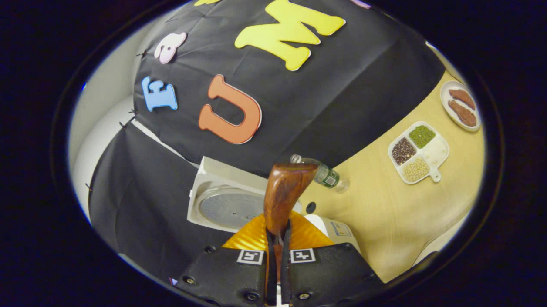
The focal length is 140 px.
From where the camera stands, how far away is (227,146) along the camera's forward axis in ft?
1.918

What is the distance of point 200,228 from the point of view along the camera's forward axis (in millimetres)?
729

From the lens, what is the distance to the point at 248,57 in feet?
1.234

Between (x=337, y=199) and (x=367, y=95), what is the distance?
43.4 cm

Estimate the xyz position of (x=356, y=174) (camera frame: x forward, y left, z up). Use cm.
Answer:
(42.1, -29.2, -8.2)

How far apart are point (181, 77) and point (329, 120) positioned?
2.202 feet

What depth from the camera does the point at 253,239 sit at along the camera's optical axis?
8.3 centimetres

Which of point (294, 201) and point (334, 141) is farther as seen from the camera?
point (334, 141)

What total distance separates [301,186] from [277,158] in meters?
0.503

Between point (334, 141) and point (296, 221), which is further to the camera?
point (334, 141)

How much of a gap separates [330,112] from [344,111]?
0.172ft

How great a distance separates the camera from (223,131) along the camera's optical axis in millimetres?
558

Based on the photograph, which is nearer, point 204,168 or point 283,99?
point 204,168

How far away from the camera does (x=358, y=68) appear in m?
0.305

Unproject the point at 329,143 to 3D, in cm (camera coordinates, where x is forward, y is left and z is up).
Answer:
(51.4, -21.8, 4.6)

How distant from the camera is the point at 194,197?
22.1 centimetres

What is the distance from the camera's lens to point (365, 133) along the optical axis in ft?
1.489

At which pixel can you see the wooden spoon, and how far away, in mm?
(283,192), 86 mm
